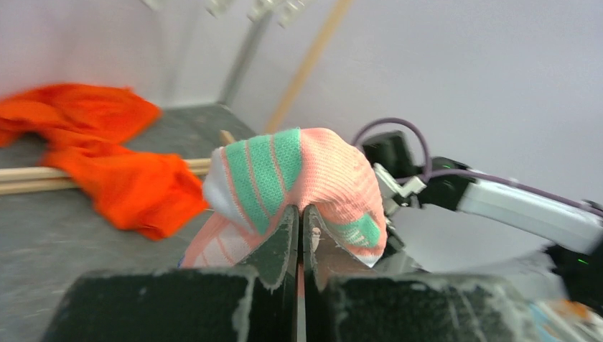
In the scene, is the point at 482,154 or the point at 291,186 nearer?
the point at 291,186

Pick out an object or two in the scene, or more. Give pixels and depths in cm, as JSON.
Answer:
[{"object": "pink sock", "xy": [312, 170], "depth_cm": 14.5}]

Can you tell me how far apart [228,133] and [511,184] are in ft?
2.16

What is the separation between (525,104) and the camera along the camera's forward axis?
67.8 cm

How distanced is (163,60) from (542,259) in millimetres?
868

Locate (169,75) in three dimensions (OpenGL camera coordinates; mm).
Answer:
(-342, 247, -803)

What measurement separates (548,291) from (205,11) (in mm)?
889

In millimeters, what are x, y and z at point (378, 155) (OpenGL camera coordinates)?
(118, 24, -476)

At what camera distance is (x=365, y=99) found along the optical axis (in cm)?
83.8

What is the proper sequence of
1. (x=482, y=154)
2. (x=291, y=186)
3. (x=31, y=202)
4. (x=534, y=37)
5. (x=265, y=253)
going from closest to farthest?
(x=265, y=253)
(x=291, y=186)
(x=31, y=202)
(x=534, y=37)
(x=482, y=154)

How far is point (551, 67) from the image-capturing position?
639 mm

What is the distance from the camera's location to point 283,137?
154 millimetres

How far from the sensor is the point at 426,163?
0.48 metres

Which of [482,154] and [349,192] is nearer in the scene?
[349,192]

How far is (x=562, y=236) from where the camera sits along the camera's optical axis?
1.404 ft

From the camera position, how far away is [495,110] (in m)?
0.71

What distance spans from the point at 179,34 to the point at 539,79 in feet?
2.69

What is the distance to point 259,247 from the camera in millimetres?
93
